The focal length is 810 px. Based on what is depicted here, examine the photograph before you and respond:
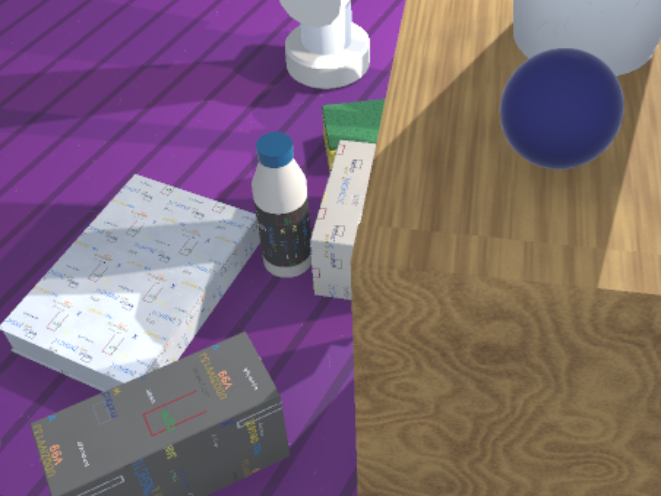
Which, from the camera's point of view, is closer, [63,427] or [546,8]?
[546,8]

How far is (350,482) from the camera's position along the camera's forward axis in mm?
623

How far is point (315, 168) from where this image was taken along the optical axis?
0.853m

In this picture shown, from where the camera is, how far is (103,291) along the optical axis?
71.0 cm

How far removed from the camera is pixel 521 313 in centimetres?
28.3

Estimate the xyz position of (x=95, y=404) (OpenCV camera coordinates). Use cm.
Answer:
(-16.5, 11.0, 56.9)

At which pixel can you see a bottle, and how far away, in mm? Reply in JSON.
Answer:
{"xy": [281, 207], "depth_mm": 687}

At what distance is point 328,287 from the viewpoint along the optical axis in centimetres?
73.0

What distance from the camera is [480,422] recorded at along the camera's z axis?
1.123 feet

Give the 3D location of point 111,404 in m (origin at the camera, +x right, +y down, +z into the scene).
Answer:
(-0.153, 0.110, 0.569)

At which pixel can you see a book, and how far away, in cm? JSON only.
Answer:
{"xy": [133, 284], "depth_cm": 71.4}

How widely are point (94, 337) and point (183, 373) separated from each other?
13.3 cm

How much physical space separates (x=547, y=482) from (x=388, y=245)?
161mm

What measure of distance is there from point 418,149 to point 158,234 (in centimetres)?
48.0

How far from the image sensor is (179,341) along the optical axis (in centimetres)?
69.4

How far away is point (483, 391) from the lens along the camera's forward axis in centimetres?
32.4

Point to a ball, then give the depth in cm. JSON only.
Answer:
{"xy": [562, 109], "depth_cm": 27.3}

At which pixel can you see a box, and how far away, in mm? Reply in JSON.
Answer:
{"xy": [161, 441], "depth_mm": 549}

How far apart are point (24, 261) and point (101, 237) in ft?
0.303
